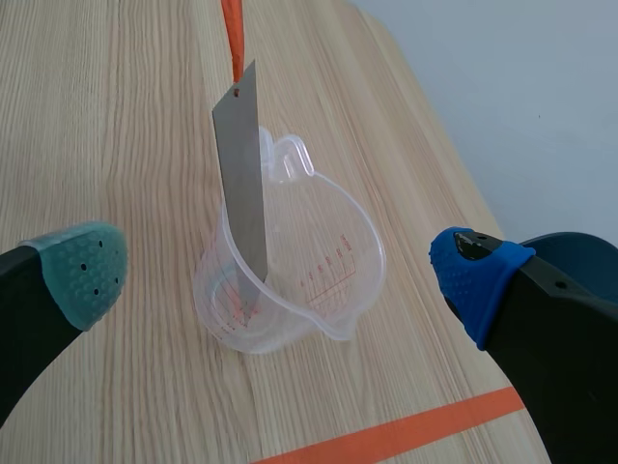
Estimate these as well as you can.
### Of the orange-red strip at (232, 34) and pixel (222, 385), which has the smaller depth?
The orange-red strip at (232, 34)

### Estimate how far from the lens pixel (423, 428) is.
About 27.0 cm

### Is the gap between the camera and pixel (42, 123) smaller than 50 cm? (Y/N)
Y

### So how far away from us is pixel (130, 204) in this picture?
About 24.2 cm

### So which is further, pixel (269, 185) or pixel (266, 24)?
Pixel (266, 24)

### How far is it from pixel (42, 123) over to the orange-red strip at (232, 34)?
About 18.3 cm

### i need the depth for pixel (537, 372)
About 7.7 cm

